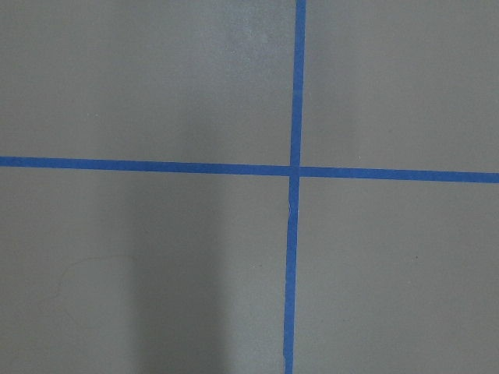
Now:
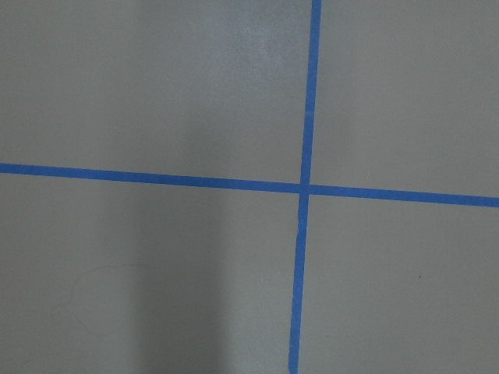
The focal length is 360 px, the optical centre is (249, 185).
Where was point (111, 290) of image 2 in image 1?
[101, 280]
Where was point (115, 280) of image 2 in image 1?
[104, 271]
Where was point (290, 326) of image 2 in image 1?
[284, 311]
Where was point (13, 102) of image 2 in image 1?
out of view
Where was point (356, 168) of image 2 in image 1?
[348, 148]
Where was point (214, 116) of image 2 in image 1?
[199, 99]
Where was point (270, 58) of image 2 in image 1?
[255, 36]
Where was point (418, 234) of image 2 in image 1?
[414, 214]
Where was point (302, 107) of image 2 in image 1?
[290, 86]
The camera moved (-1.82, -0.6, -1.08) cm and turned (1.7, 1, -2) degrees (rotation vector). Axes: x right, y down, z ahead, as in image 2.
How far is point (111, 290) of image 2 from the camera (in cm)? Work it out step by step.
In image 1: (101, 280)
Lens distortion: small
With the camera's turn undone = (101, 280) rotated by (-1.7, -1, 2) degrees = (89, 287)
Parallax in x = 89 − 111 = -22 px
Pixels from centre = 89 − 249 = -160 px
Depth = (focal length × move right − pixels from centre × move ahead) ÷ parallax = (360 × (-1.82) − (-160) × (-1.08)) ÷ (-22) = (-655.2 − 172.8) ÷ (-22) = -828 ÷ (-22) = 37.6 cm
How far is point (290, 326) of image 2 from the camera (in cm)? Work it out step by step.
In image 1: (284, 311)
Lens distortion: small
With the camera's turn undone = (284, 311) rotated by (-1.7, -1, 2) degrees = (273, 324)
Parallax in x = 273 − 290 = -17 px
Pixels from centre = 273 − 249 = 24 px
Depth = (focal length × move right − pixels from centre × move ahead) ÷ parallax = (360 × (-1.82) − 24 × (-1.08)) ÷ (-17) = (-655.2 − (-25.92)) ÷ (-17) = -629.28 ÷ (-17) = 37.0 cm
